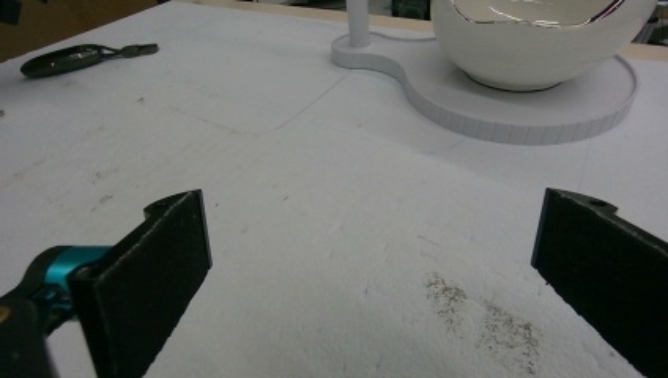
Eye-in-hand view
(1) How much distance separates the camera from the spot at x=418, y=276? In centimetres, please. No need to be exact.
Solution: Looks like 16 cm.
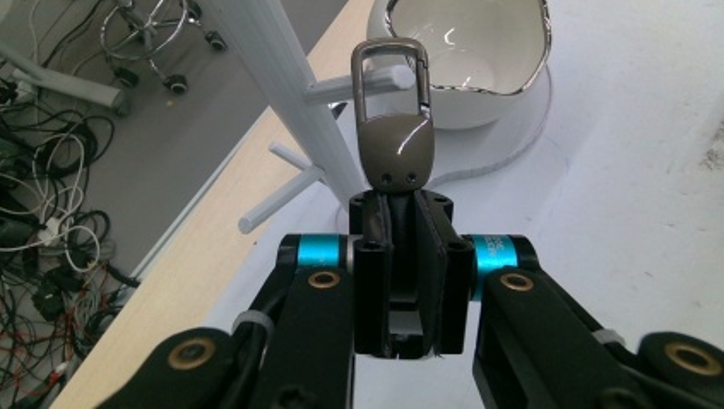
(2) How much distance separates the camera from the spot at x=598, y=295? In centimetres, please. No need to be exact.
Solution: Looks like 26 cm.
